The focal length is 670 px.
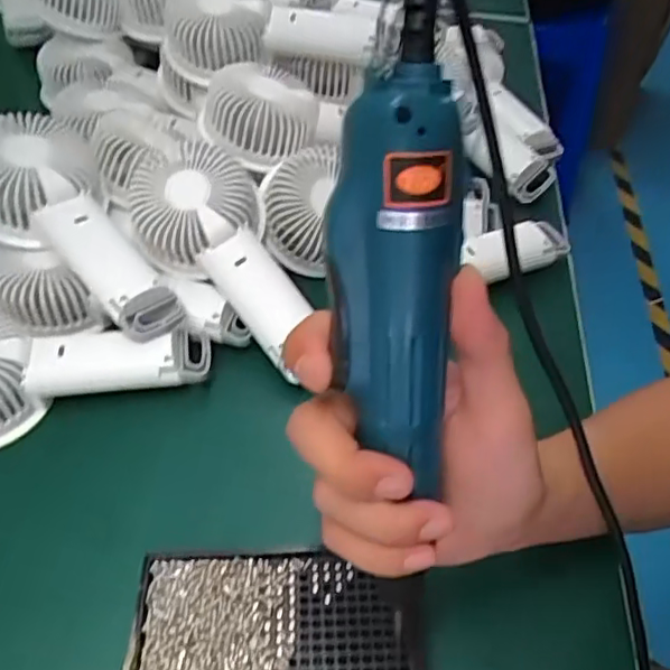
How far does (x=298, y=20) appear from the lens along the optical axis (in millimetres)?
529

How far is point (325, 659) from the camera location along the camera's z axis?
0.313m

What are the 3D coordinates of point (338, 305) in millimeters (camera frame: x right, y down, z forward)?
(2, -10, 224)

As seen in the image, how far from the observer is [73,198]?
436 millimetres

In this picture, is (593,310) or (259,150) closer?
(259,150)

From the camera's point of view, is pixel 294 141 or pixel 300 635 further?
pixel 294 141

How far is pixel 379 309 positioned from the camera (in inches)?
8.57

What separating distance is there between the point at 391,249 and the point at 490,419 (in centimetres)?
7.7

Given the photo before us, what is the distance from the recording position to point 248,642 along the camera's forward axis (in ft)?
1.035

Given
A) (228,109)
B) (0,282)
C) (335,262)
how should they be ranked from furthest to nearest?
(228,109)
(0,282)
(335,262)

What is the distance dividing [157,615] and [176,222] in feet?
0.786

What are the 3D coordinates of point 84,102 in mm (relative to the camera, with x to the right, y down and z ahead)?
(-200, -185, 569)

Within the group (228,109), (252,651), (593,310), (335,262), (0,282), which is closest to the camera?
(335,262)

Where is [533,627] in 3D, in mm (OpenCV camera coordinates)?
(100, 147, 317)

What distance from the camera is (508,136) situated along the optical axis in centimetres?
56.6

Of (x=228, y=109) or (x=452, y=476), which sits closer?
(x=452, y=476)

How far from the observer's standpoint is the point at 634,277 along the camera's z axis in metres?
1.561

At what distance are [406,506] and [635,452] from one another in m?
0.167

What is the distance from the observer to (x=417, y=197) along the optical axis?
20.2cm

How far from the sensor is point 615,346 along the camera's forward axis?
1.574 m

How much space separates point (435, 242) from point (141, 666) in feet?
0.783

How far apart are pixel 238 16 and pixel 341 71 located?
0.085 meters

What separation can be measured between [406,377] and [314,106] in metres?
0.337
